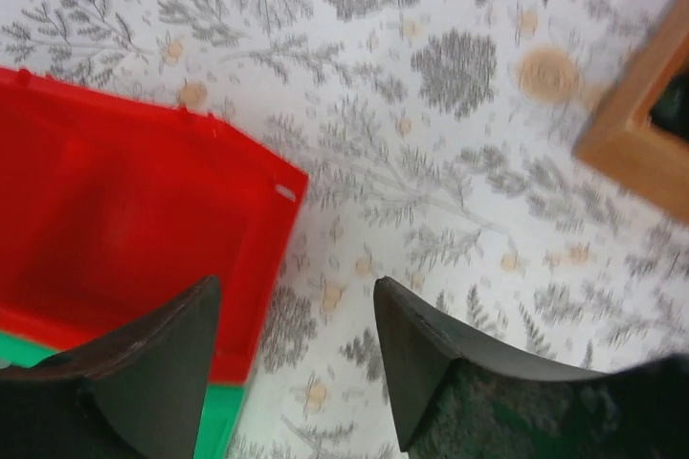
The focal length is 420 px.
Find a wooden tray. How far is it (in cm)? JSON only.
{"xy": [636, 153], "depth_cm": 22.3}
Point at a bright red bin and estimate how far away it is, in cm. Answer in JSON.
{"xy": [90, 196], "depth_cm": 27.5}
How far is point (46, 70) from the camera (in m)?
0.296
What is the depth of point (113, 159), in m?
0.277
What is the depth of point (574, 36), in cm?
27.4
